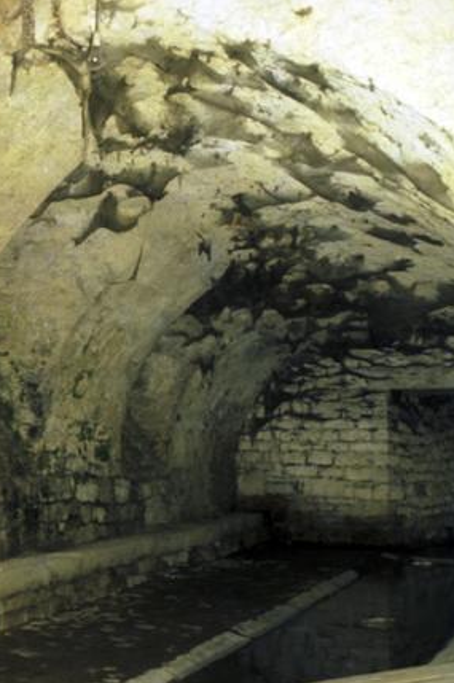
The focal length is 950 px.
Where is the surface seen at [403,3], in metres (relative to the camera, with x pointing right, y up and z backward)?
(0.60, 1.15, -3.23)

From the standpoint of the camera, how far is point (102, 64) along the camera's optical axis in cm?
427

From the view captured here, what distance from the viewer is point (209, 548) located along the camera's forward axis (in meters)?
8.82

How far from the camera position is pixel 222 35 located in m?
3.85

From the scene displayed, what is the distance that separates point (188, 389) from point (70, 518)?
2218 millimetres

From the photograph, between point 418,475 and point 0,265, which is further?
point 418,475

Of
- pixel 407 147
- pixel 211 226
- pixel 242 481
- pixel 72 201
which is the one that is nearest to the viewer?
pixel 407 147

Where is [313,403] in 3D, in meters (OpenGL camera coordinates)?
(0.97, -0.70, -10.73)

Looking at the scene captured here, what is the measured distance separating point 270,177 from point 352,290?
270cm

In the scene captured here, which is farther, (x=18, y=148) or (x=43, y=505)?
(x=43, y=505)

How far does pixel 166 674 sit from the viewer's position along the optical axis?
486 cm

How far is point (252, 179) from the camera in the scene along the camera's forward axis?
226 inches

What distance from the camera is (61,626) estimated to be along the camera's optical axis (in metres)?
5.71

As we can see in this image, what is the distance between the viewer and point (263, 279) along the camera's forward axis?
7.67 m

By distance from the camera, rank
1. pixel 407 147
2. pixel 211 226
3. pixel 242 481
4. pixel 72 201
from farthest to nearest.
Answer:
pixel 242 481 → pixel 211 226 → pixel 72 201 → pixel 407 147

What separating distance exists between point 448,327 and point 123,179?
4.48 meters

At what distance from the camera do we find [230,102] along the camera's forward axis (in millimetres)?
4675

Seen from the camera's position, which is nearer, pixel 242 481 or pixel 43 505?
pixel 43 505

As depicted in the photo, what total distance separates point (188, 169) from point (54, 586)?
2.79 metres

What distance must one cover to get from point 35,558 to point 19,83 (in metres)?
3.02

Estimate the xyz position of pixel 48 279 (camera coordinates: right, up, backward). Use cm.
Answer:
(-114, 40, -601)

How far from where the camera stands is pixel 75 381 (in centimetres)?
678

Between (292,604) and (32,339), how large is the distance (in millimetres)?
2733
